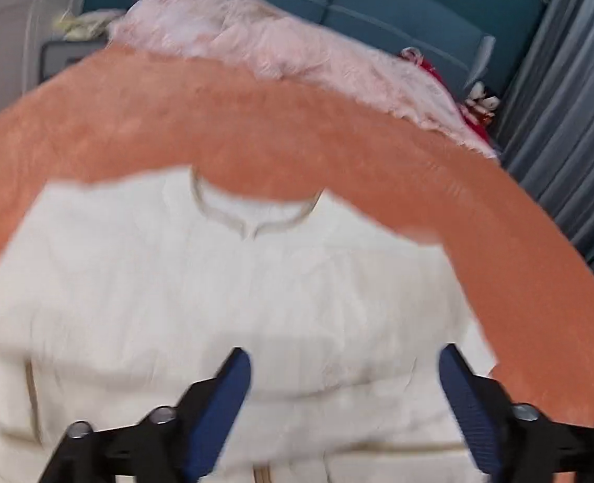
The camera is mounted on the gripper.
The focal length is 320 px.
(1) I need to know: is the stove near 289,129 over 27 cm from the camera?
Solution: I'd need a view that shows the stove, and this one doesn't.
(2) Is the orange bedspread near 239,123 less than 40 cm from the camera?
Solution: No
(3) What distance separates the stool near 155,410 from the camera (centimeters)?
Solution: I can't answer that: there isn't a stool in the photo.
(4) Depth to the cream quilted jacket near 218,300, please. [centimeters]
Solution: Approximately 29.2 cm
